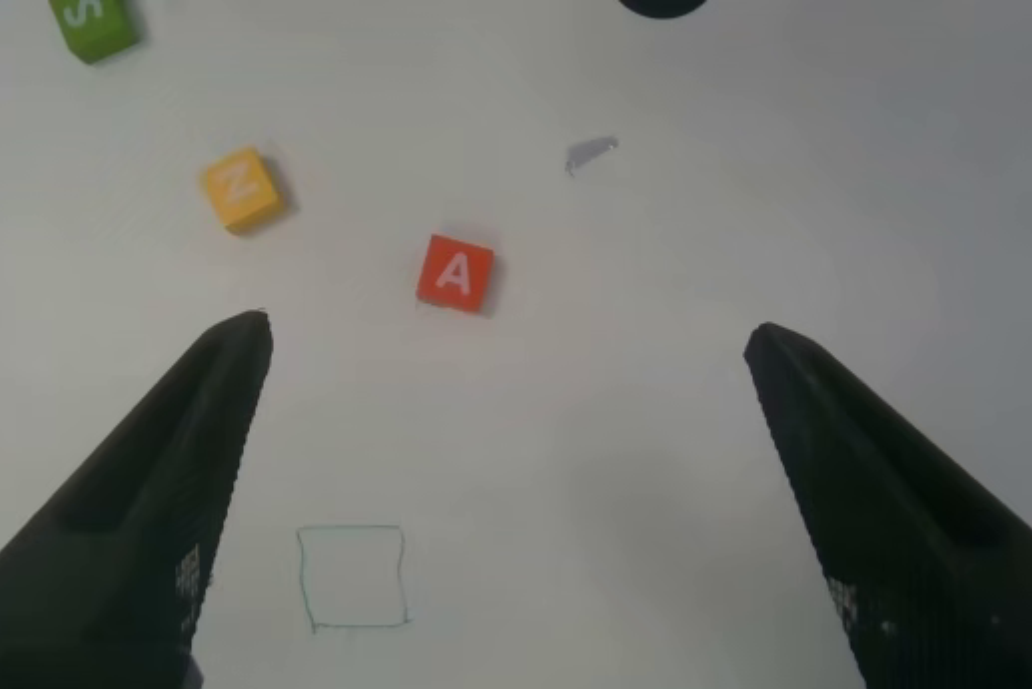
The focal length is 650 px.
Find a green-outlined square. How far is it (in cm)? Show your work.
Position in the image: (350, 552)
Endpoints: (349, 525), (357, 629)
Size in the image = sqrt((357 - 349)^2 + (629 - 525)^2) = 104 px
Real size: about 4.9 cm
Distance = focal length * real size / size in the image = 650 * 4.9 / 104 = 30.6 cm
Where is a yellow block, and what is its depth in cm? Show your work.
Position in the image: (244, 196)
Endpoints: (225, 158), (257, 222)
Size in the image = sqrt((257 - 225)^2 + (222 - 158)^2) = 72 px
Real size: about 3.3 cm
Distance = focal length * real size / size in the image = 650 * 3.3 / 72 = 29.8 cm
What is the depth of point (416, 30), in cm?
32.0
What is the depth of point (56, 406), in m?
0.313
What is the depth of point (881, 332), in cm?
31.3
